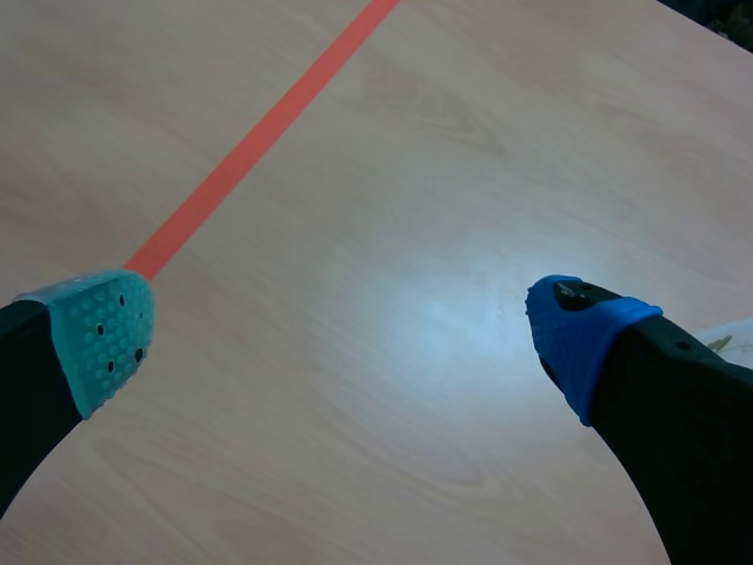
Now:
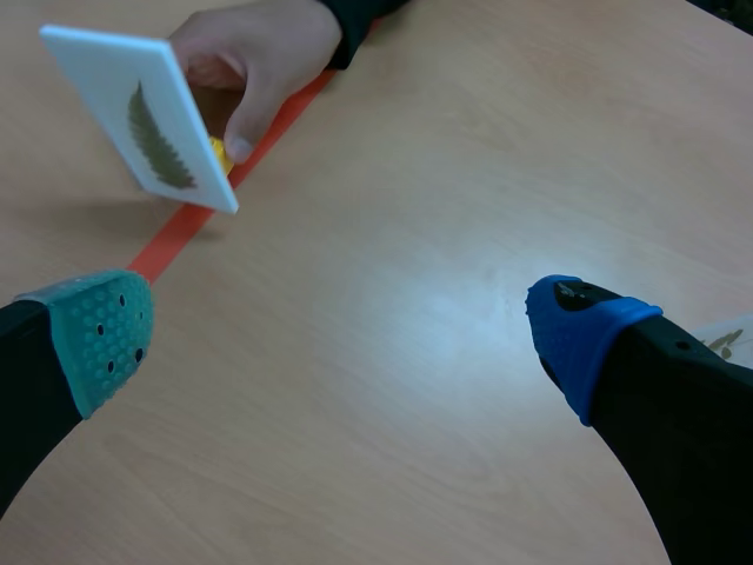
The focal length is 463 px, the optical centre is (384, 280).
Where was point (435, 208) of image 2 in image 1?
[428, 213]
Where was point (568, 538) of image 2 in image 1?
[559, 542]
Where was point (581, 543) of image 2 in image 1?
[572, 546]
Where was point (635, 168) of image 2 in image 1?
[626, 174]
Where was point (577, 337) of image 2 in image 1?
on the gripper
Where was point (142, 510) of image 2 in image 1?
[132, 514]
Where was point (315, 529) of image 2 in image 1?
[307, 533]
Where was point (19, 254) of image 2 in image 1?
[9, 257]
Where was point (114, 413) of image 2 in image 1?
[105, 417]
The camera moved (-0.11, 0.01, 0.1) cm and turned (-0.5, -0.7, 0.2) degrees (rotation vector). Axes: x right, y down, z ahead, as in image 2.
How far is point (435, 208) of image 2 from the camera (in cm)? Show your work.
Same point in image 1: (428, 213)
Lens distortion: small
With the camera's turn undone = (428, 213) rotated by (0.5, 0.7, -0.2) degrees = (434, 209)
Parallax in x = 434 − 435 = -1 px, too small to triangulate
Depth by eye ≈ 34.3 cm
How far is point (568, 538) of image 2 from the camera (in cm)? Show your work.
Same point in image 1: (559, 542)
Lens distortion: small
With the camera's turn undone = (559, 542) rotated by (0.5, 0.7, -0.2) degrees = (566, 537)
Parallax in x = 566 − 568 = -2 px, too small to triangulate
Depth by eye ≈ 27.9 cm
